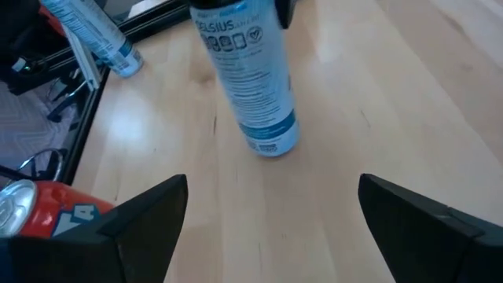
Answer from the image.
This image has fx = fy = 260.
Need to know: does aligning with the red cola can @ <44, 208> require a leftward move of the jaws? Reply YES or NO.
YES
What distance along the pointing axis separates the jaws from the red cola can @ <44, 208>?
Something like 4.9 cm.
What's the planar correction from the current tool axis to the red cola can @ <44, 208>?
Go 15.1 cm left and 4.8 cm down.
